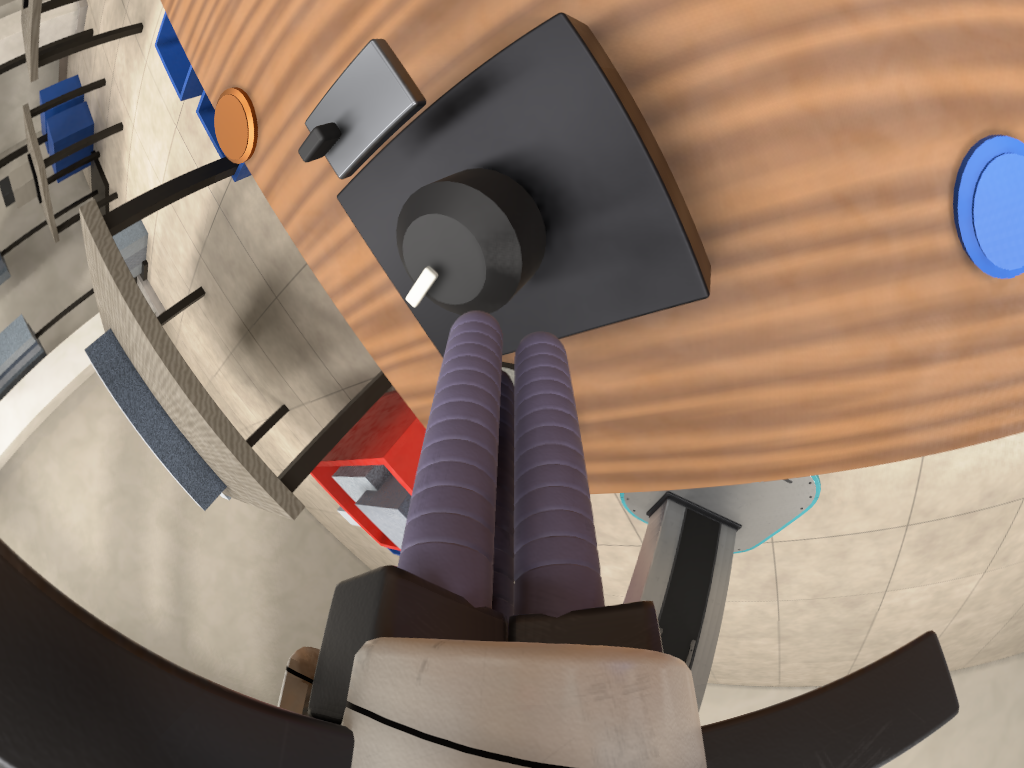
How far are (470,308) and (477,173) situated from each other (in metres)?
0.056

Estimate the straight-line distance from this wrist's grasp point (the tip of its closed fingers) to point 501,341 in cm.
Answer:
1.8

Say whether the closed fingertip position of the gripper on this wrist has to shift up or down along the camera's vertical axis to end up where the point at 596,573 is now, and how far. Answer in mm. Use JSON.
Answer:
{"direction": "down", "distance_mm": 47}

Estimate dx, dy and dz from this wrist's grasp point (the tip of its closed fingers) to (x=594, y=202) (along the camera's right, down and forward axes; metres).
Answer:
(0.036, -0.061, 0.011)

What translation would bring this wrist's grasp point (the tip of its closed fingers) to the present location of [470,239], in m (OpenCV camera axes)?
(-0.012, -0.040, 0.000)

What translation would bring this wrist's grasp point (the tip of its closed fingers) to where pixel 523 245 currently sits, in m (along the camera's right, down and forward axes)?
(0.007, -0.039, 0.006)

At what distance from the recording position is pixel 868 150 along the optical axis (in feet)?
0.346

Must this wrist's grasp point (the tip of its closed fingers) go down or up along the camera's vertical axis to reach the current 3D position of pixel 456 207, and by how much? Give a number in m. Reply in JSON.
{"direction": "up", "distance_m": 0.052}

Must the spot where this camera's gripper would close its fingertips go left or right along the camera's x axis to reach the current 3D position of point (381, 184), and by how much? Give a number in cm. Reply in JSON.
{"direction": "left", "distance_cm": 6.5}

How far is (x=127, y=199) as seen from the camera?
208.2 cm

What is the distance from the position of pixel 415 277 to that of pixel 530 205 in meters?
0.056

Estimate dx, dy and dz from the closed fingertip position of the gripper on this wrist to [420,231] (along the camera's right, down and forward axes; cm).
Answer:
(-3.2, -4.7, 0.7)

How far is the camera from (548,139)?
5.57 inches

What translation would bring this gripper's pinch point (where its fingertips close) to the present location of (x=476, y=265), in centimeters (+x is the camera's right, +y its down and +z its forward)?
(-1.0, -3.2, 0.6)

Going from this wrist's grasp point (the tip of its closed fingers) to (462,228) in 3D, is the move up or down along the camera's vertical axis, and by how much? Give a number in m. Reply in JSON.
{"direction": "up", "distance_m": 0.044}

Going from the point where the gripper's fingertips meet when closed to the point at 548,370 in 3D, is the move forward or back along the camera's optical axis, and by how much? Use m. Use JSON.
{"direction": "back", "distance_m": 0.028}

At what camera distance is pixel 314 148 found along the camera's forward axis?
129mm

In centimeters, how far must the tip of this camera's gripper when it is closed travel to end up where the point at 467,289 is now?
3.2

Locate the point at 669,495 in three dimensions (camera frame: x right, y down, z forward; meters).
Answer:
(0.438, 0.310, 1.052)

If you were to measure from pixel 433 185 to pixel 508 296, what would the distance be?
2.09 inches
